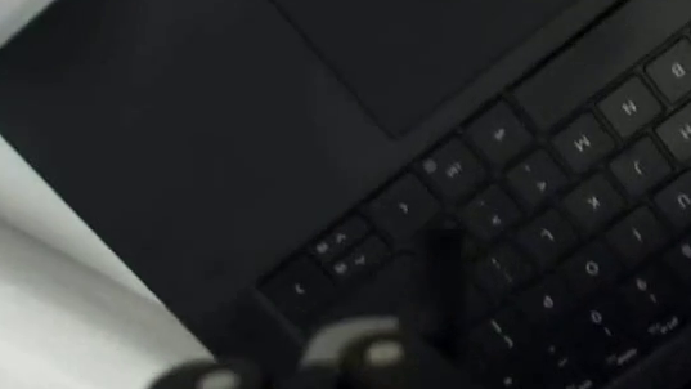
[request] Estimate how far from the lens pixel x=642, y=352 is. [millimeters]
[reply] 309 mm
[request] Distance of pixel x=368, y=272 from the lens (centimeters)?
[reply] 31.7 cm
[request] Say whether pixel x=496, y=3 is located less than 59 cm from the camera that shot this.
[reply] Yes
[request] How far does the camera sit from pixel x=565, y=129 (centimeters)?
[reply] 29.3 cm
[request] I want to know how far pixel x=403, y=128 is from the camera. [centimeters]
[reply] 30.1 cm
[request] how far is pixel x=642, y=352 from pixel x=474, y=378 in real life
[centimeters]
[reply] 5.8 cm
